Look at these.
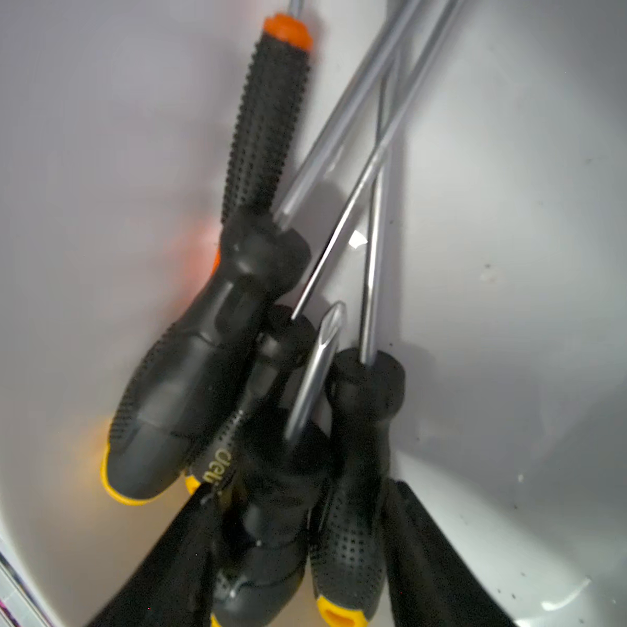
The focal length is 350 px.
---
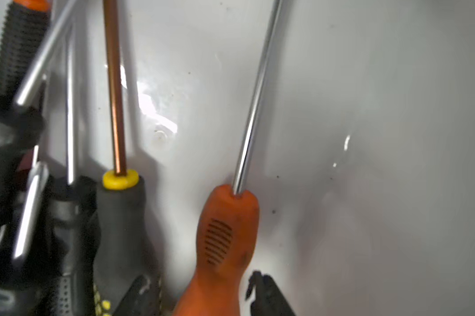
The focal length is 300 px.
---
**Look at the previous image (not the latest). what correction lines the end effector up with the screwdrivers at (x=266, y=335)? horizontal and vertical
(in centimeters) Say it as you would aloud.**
one centimetre to the left, then four centimetres up

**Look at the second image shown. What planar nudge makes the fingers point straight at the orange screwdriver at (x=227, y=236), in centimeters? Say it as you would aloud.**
one centimetre to the right, then one centimetre up

